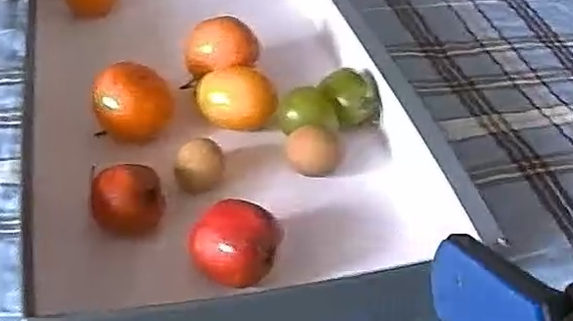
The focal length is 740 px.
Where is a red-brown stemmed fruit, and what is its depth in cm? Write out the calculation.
Pixel: (128, 190)
Edge pixels: (88, 199), (164, 199)
Apparent span = 164 − 88 = 76 px
Physical span ≈ 3.2 cm
Depth = focal length × physical span ÷ apparent span = 740 × 3.2 ÷ 76 = 31.2 cm
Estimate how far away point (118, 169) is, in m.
0.306
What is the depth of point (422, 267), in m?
0.246
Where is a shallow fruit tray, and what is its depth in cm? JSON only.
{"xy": [111, 314], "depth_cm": 23.3}
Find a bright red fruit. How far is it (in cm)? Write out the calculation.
Pixel: (237, 240)
Edge pixels: (195, 222), (274, 262)
Apparent span = √((274 − 195)² + (262 − 222)²) = 89 px
Physical span ≈ 3.4 cm
Depth = focal length × physical span ÷ apparent span = 740 × 3.4 ÷ 89 = 28.3 cm
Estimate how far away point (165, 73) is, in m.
0.418
